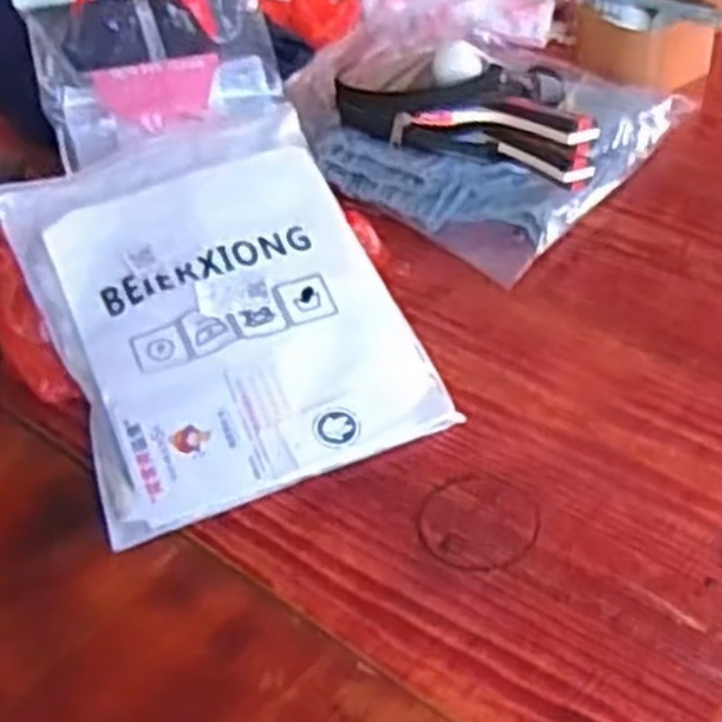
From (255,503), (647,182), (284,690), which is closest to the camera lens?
(284,690)

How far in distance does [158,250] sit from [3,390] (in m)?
0.144

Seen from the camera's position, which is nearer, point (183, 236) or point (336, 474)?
point (336, 474)

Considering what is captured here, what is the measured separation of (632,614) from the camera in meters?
0.530

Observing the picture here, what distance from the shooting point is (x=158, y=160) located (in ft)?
2.603

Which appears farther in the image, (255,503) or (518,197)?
(518,197)

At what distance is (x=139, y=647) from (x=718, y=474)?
0.359 meters

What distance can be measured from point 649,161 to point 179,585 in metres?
0.547

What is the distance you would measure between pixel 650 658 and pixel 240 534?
25.2cm

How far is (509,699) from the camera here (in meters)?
0.500

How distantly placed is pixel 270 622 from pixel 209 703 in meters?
0.056

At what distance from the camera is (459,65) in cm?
83.6

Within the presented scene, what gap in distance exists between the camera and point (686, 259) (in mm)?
762

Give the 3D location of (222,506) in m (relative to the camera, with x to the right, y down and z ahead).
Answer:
(-0.084, 0.091, 0.622)

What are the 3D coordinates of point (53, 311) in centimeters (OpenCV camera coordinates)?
(-20.6, -3.0, 71.8)

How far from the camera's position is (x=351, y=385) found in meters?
0.663

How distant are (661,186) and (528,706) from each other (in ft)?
1.653

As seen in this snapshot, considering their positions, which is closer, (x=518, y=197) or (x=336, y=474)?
(x=336, y=474)

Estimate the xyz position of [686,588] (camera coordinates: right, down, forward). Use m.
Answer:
(0.185, 0.128, 0.539)

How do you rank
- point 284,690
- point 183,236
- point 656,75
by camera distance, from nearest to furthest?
point 284,690, point 183,236, point 656,75

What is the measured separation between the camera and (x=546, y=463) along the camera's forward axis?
2.027ft

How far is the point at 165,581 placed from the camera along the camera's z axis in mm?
588

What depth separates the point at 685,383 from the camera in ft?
2.179
